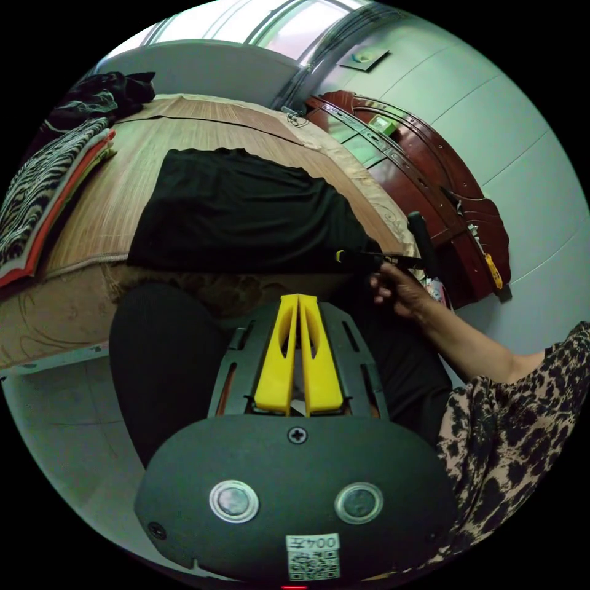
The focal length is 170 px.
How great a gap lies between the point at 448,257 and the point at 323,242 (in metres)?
0.92

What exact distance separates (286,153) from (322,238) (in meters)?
0.55

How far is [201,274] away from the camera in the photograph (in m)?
0.26

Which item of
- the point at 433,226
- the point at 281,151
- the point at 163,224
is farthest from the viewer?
the point at 433,226

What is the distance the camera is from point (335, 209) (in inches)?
19.70

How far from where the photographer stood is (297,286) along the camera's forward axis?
1.313ft

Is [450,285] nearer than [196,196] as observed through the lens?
No

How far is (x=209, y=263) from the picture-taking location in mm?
256

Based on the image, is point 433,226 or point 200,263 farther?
point 433,226

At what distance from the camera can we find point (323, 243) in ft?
1.29

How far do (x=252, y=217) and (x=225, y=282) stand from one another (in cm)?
14.6

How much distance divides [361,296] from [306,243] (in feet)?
0.72

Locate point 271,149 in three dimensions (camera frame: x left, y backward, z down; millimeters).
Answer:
(108, -559, -633)

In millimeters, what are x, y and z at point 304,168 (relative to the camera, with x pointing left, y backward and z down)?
(-31, -610, -558)

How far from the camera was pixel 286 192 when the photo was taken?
427 millimetres

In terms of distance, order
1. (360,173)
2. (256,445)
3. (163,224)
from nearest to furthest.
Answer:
(256,445) < (163,224) < (360,173)

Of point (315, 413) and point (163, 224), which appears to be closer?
point (315, 413)

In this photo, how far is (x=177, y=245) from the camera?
22.2cm

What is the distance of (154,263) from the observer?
199 millimetres

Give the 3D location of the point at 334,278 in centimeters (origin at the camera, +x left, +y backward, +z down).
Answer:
(-9.9, -45.2, -5.9)

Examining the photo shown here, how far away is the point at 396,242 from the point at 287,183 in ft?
1.85

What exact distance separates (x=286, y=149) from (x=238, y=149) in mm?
344

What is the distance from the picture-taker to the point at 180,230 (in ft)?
0.75
